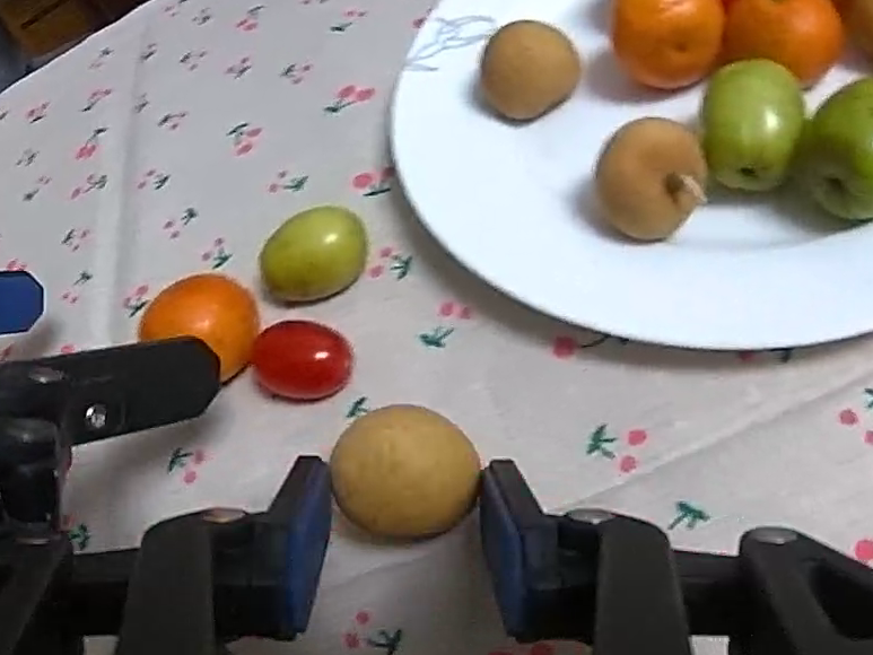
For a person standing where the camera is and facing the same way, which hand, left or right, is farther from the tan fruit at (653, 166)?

left

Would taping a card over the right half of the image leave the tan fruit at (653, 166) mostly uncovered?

no

